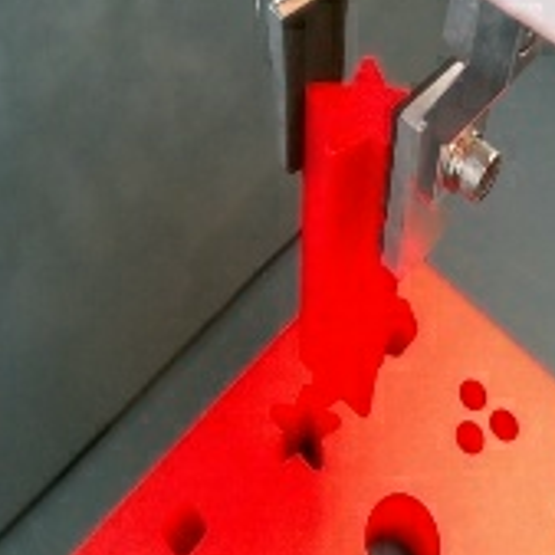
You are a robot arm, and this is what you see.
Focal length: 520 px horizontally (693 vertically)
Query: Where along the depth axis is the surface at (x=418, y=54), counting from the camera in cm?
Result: 45.6 centimeters.
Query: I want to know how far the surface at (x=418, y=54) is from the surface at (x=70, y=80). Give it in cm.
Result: 29.1 centimeters.
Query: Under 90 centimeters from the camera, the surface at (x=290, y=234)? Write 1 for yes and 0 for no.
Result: 1
